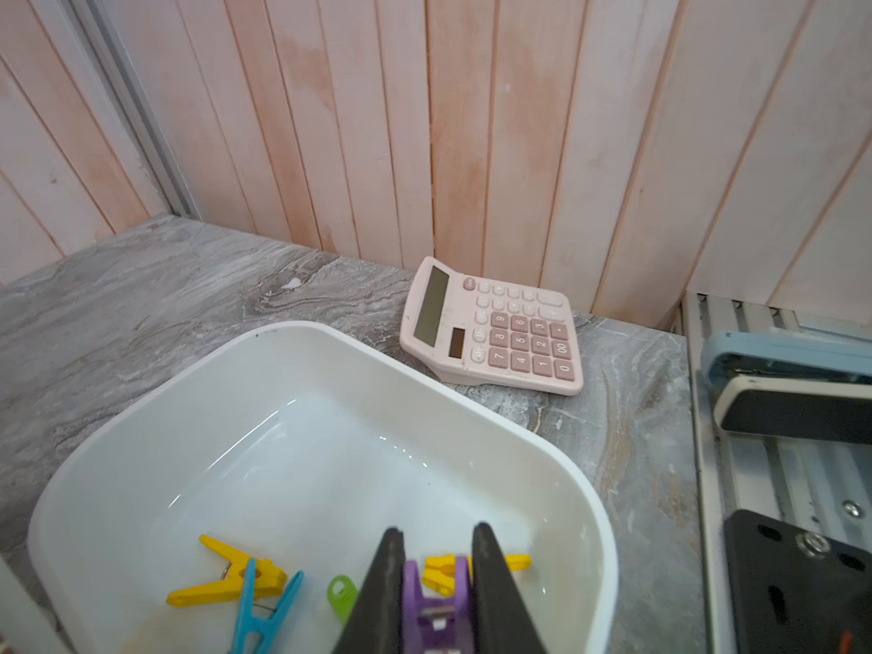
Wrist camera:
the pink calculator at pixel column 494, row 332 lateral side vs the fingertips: right
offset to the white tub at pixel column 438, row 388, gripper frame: left by 0.2 cm / down by 3.1 cm / forward by 10.9 cm
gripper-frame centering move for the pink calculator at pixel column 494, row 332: right by 4.3 cm / down by 5.0 cm
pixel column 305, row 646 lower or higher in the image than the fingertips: lower
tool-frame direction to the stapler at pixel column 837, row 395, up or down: down
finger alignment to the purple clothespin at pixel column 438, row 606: left by 0.1 cm / down by 0.0 cm
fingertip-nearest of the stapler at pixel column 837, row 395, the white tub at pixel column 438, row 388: the white tub
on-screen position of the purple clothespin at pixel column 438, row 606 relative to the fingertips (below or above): below
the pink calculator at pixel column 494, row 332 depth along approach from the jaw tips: 21.1 cm
